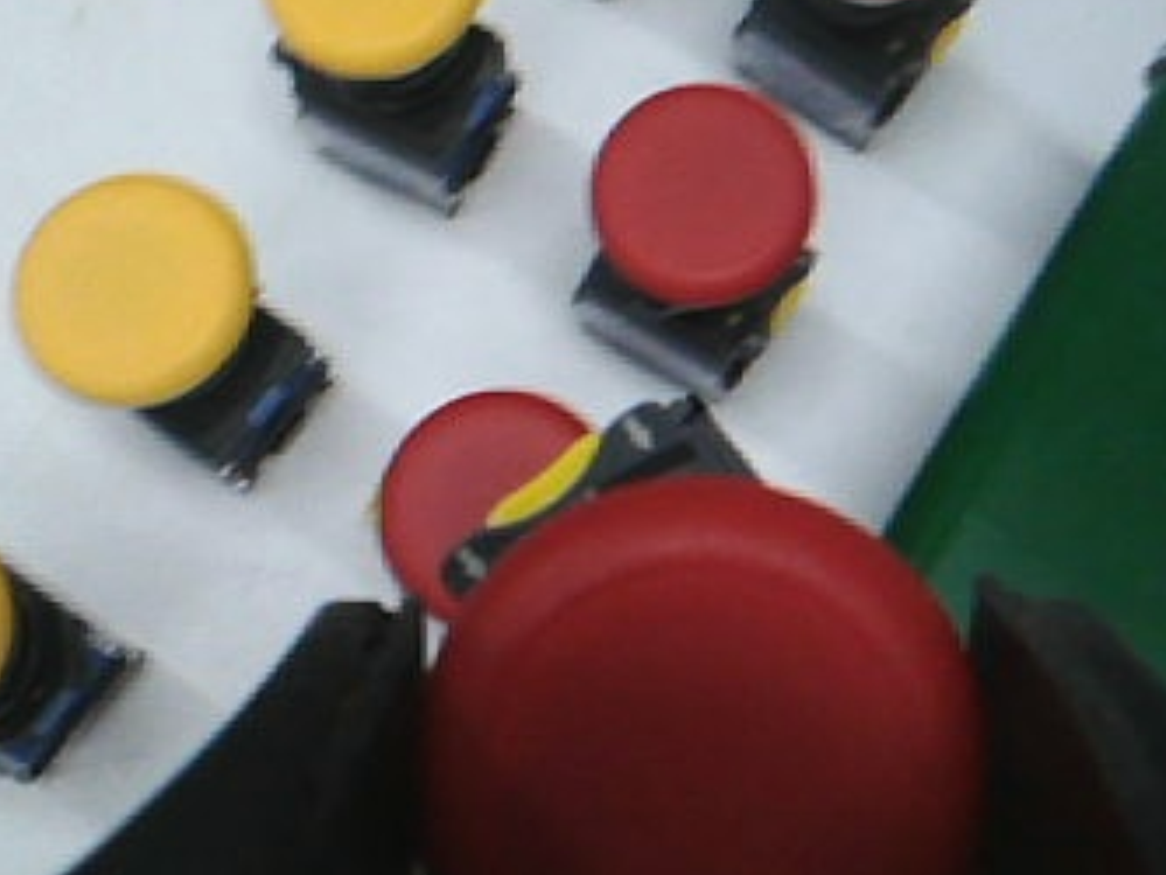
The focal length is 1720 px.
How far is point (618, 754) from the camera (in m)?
0.109
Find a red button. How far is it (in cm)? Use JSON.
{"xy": [705, 729], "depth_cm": 10.9}
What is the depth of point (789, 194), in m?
0.287
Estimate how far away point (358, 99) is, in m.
0.321
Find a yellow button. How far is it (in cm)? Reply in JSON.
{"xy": [138, 285], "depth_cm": 27.9}
